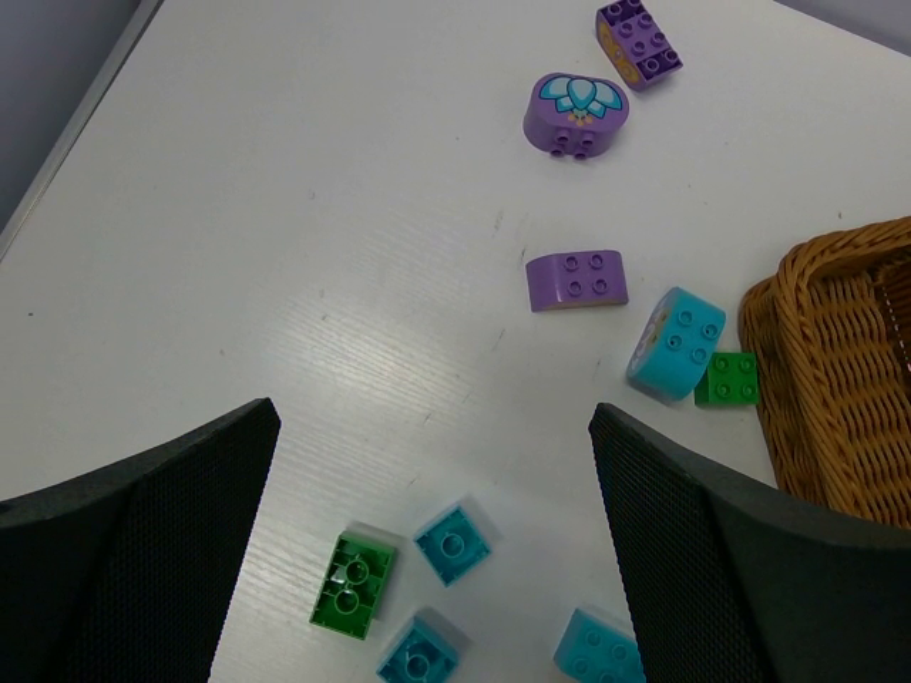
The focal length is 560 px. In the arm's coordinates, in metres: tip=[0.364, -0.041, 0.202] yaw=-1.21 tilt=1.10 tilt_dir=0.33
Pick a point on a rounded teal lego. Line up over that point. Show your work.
Rounded teal lego: at (676, 342)
Going straight down, the gripper lands at: (426, 444)
Gap right in the image ≈ 0.142 m
Gap up in the image ≈ 0.058 m
Image right, in the arm's axes = (cos(yaw), sin(yaw)) = (cos(-1.21), sin(-1.21)) = (0.353, -0.936)
Image up, in the arm's axes = (-sin(yaw), cos(yaw)) = (0.936, 0.353)
Move = gap right × image right + gap up × image up = 0.142 × (0.353, -0.936) + 0.058 × (0.936, 0.353) = (0.104, -0.112) m
Target = tip + move = (0.364, -0.041) + (0.104, -0.112) = (0.468, -0.153) m
Distance to move = √(0.104² + (-0.112)²) = 0.153 m
Lined up to begin with (within 0.02 m)? 0.153 ≥ 0.02, so no
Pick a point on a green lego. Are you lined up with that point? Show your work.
Green lego: at (349, 584)
Going straight down, the gripper lands at: (426, 444)
Gap right in the image ≈ -0.041 m
Gap up in the image ≈ -0.077 m
Image right, in the arm's axes = (cos(yaw), sin(yaw)) = (cos(-1.21), sin(-1.21)) = (0.353, -0.936)
Image up, in the arm's axes = (-sin(yaw), cos(yaw)) = (0.936, 0.353)
Move = gap right × image right + gap up × image up = -0.041 × (0.353, -0.936) + (-0.077) × (0.936, 0.353) = (-0.087, 0.011) m
Target = tip + move = (0.364, -0.041) + (-0.087, 0.011) = (0.277, -0.030) m
Distance to move = √((-0.087)² + 0.011²) = 0.088 m
Lined up (within 0.02 m)? 0.088 ≥ 0.02, so no
